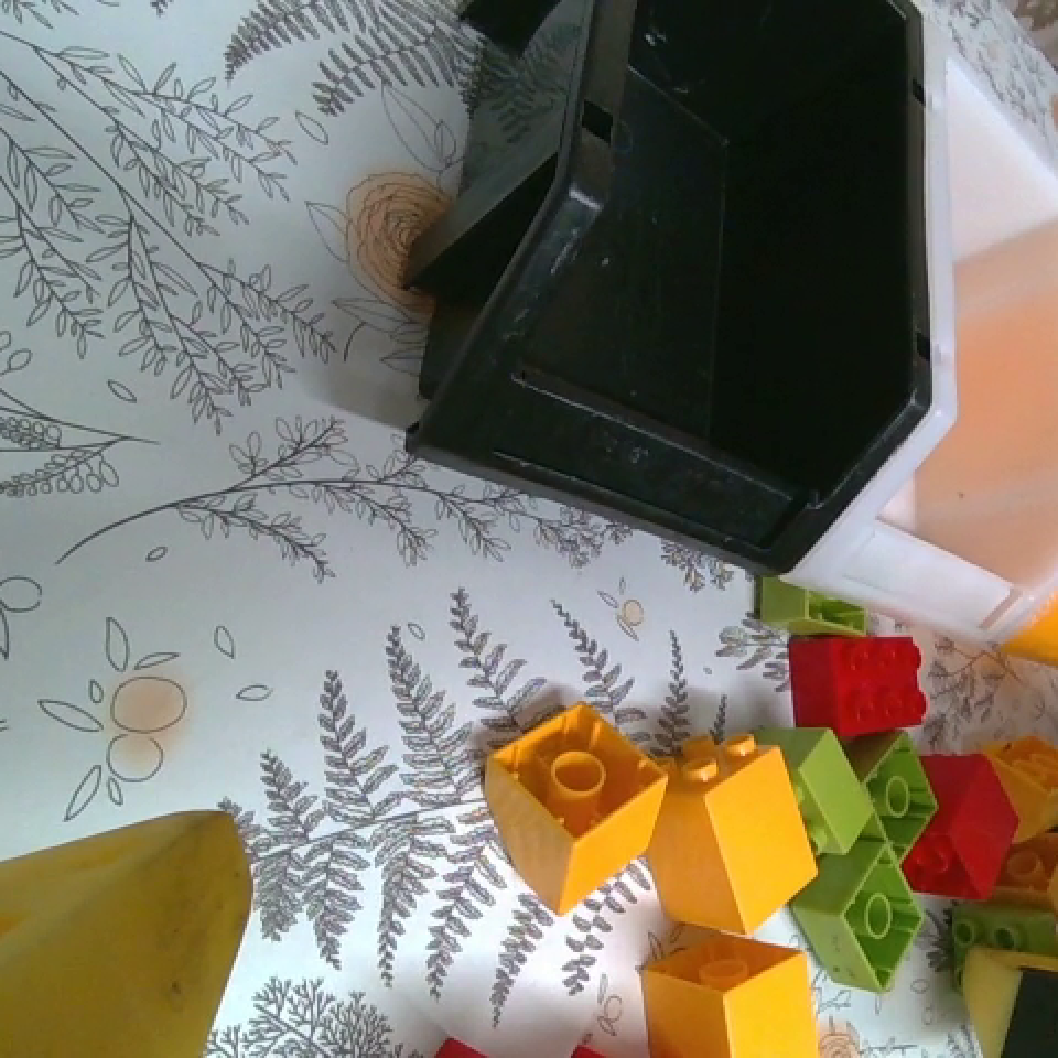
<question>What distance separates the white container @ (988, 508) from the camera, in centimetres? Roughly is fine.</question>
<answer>The depth is 33 cm.</answer>
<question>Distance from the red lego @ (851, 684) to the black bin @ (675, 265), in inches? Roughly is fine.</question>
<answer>~6 in</answer>
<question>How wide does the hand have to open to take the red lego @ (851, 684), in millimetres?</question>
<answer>I'd estimate 31 mm.</answer>
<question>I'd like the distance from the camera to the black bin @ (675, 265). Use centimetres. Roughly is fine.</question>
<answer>I'd say 29 cm.</answer>
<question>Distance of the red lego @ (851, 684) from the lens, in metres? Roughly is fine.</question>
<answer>Its depth is about 0.28 m.</answer>
